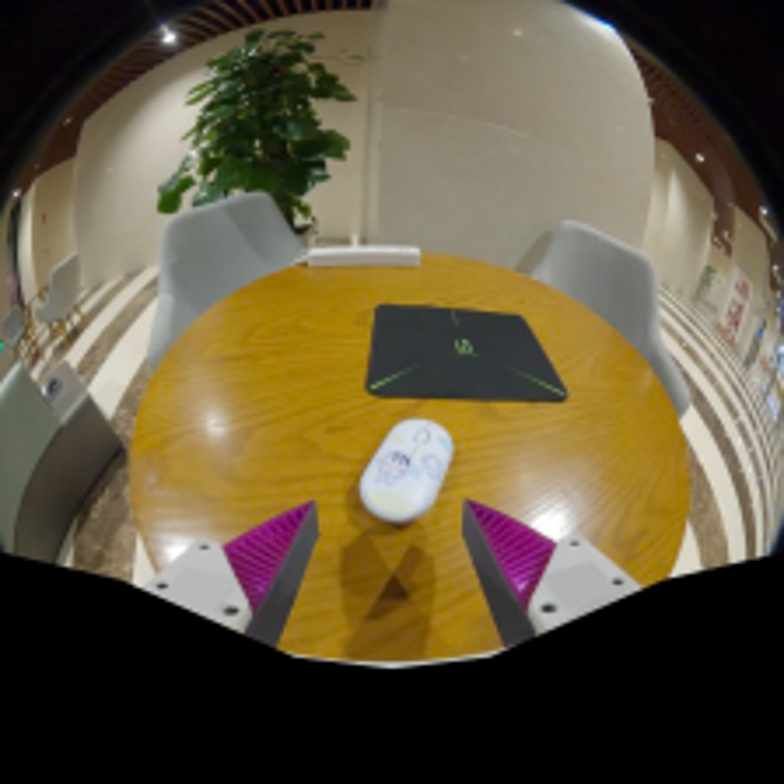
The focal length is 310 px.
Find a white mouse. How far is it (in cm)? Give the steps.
Pixel: (407, 474)
Edge pixels: (377, 455), (439, 486)
Span in pixels = sqrt((439 - 377)^2 + (486 - 455)^2) = 69 px
True span ≈ 5.7 cm
Depth = focal length * true span / span in pixels = 310 * 5.7 / 69 = 25.6 cm
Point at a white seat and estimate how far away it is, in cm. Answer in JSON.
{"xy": [211, 250], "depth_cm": 90.0}
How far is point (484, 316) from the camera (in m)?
0.466
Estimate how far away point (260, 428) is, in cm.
28.8
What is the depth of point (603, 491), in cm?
24.6
